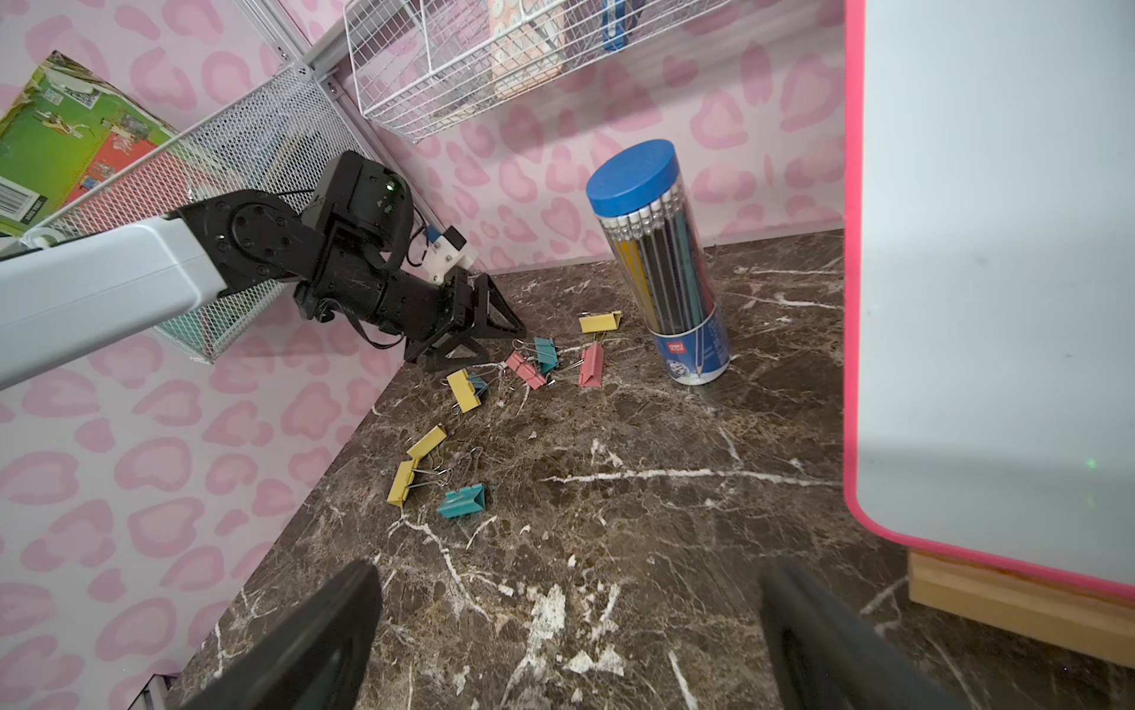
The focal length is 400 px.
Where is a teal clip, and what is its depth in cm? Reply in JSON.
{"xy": [463, 501], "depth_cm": 42.5}
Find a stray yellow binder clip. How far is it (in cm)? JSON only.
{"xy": [404, 477], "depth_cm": 49.5}
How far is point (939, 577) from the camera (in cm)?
19.1
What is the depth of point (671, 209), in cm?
28.0
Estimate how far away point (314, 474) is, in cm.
66.0
